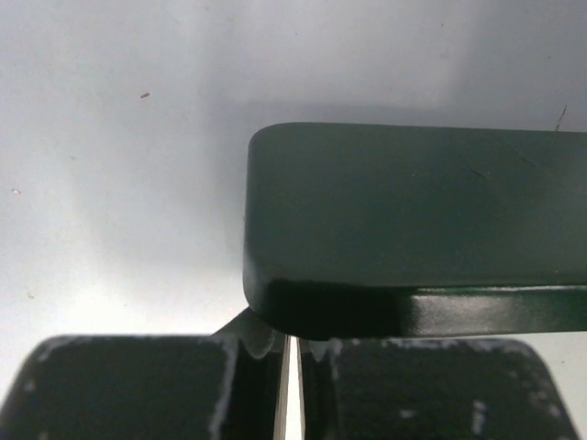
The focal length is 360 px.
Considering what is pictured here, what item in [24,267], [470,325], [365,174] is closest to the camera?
[470,325]

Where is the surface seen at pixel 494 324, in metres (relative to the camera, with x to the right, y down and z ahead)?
(0.036, 0.019, 0.065)

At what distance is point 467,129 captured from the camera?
12.2 centimetres

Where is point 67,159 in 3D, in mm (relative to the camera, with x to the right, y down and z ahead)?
(-80, -22, 124)

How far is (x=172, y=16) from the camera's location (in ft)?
0.354

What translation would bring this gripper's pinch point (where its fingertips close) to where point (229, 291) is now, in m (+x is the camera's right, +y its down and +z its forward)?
(-0.027, 0.012, 0.006)

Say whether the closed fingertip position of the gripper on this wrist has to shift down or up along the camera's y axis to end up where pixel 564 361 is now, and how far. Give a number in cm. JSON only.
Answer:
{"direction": "down", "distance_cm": 5.9}

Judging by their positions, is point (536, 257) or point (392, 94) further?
point (392, 94)

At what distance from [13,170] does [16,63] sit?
1.44 inches

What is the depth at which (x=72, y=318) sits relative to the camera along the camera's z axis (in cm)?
15.5

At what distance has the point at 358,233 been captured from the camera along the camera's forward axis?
69 mm

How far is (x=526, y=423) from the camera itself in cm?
3.0

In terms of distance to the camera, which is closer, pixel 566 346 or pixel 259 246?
pixel 259 246

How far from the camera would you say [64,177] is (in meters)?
0.127

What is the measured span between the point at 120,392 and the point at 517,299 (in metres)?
0.063

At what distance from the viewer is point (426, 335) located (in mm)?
64

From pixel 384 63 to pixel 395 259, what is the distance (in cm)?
8.2

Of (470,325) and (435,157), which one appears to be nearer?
(470,325)

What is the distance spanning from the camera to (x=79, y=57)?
11.1 centimetres

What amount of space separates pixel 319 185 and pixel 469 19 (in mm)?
83

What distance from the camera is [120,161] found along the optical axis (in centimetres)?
12.6

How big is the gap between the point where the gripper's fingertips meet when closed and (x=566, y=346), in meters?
0.159

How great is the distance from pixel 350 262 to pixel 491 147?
0.076 metres

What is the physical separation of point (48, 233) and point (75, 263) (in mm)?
16

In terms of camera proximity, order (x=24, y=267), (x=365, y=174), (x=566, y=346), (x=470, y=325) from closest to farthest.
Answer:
(x=470, y=325)
(x=365, y=174)
(x=24, y=267)
(x=566, y=346)

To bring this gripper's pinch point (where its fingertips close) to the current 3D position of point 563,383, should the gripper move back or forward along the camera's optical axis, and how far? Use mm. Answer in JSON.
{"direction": "forward", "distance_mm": 54}

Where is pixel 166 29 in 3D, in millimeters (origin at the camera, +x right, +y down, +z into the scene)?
(-40, -60, 109)
